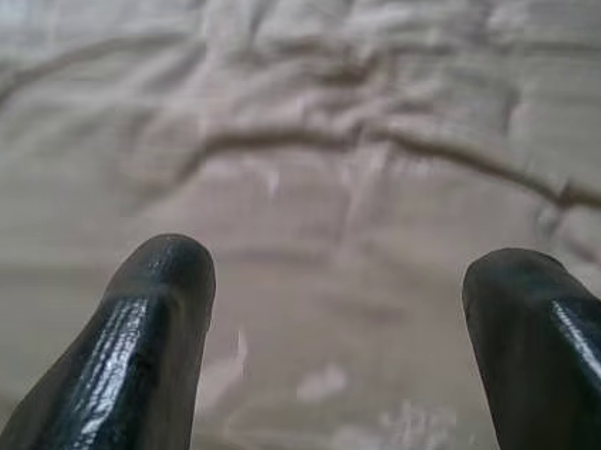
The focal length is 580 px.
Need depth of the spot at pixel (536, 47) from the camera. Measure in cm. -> 54.1 cm
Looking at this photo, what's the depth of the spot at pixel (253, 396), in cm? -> 30.7 cm
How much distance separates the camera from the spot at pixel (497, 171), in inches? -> 16.9 in
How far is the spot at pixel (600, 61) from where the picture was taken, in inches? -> 20.7 in
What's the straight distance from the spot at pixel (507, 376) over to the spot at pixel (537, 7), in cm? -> 59.0 cm
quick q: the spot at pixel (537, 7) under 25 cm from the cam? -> no
